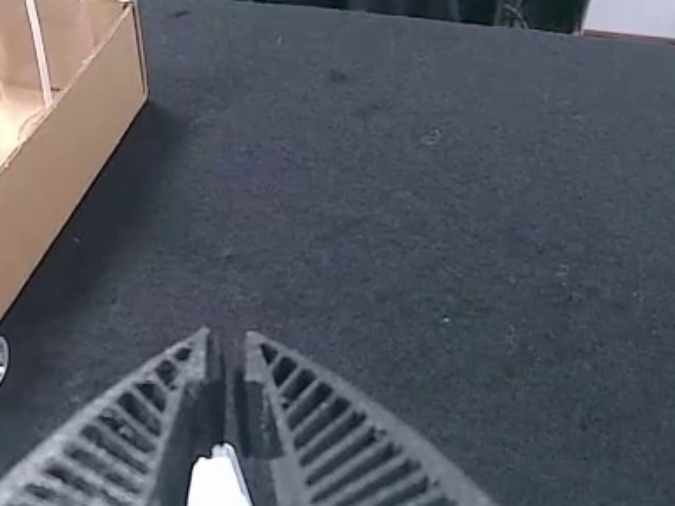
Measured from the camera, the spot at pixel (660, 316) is 266 millimeters away.
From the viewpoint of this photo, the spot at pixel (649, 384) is 246 millimeters away.
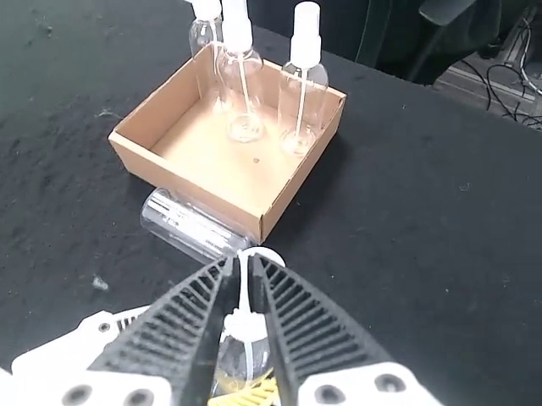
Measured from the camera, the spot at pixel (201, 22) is 288 millimeters away.
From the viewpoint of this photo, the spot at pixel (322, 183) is 347 millimeters away.
